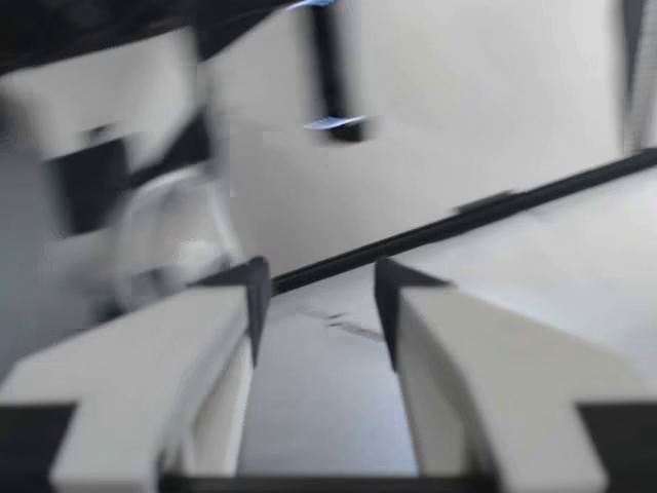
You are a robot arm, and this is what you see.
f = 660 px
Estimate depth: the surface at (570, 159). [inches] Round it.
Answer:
I'd say 33 inches.
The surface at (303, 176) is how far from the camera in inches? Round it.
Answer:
About 32 inches.
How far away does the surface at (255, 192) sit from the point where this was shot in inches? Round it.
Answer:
32 inches from the camera.
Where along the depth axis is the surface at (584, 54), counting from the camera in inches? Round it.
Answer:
Close to 30 inches.
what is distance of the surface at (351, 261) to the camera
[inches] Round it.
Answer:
Depth: 32 inches.
